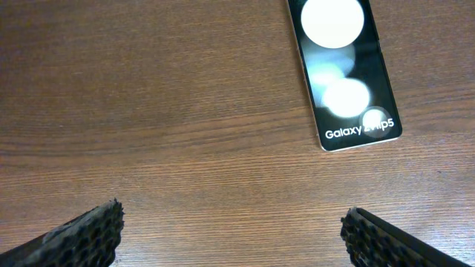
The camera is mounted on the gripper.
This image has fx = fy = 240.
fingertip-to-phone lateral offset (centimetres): 9.7 right
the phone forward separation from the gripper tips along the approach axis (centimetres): 14.2
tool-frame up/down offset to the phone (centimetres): 2.2 up
